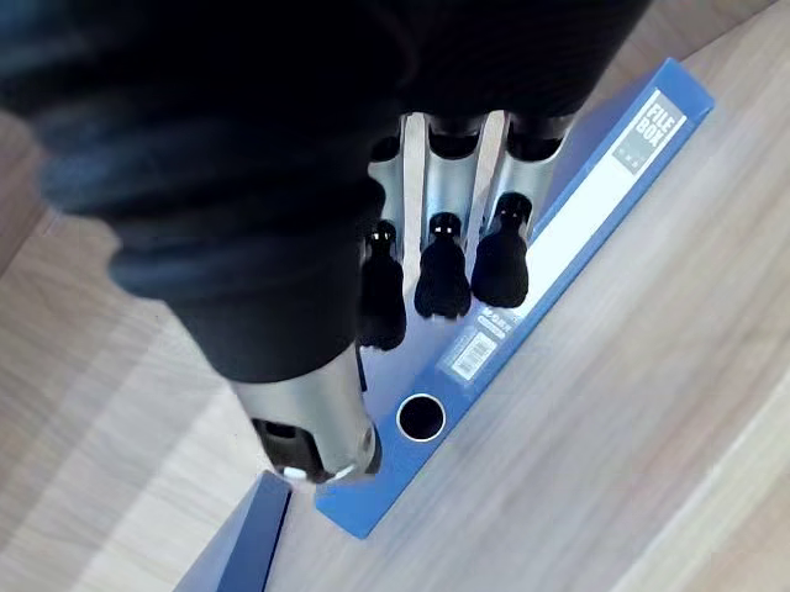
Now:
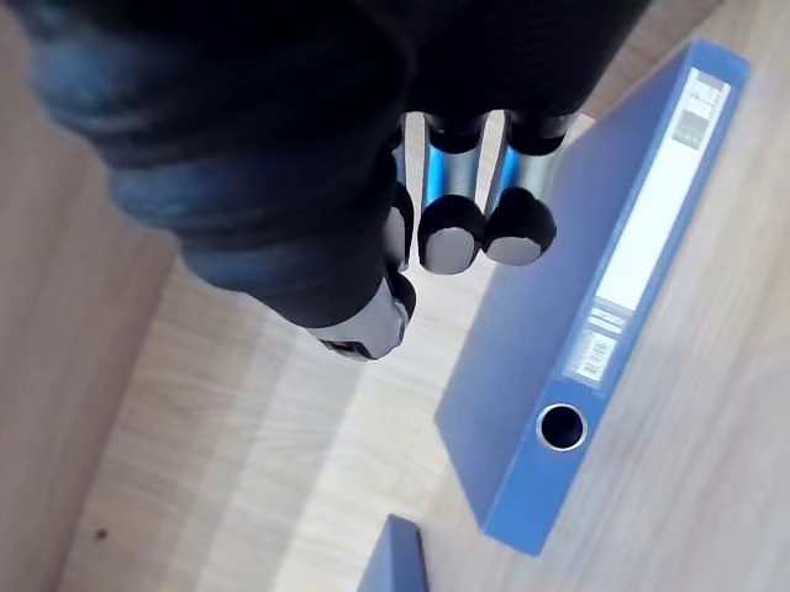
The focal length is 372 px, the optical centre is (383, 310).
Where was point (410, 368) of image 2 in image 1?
hidden
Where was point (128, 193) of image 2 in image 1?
on the gripper
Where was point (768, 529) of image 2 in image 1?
[553, 555]
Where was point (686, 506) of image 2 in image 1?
[494, 513]
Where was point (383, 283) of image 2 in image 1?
on the gripper
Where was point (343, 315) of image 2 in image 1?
on the gripper
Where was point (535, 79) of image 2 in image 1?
on the gripper
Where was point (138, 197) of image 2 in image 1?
on the gripper
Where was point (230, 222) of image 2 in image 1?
on the gripper
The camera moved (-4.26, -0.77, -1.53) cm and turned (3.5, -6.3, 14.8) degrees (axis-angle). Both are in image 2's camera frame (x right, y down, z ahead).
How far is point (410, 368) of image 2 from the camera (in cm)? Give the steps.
Same point in image 1: hidden, so can't triangulate
Depth ~ 42.0 cm
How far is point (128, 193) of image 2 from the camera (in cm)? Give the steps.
Same point in image 1: it moves with the camera, so can't triangulate
Depth ~ 4.9 cm
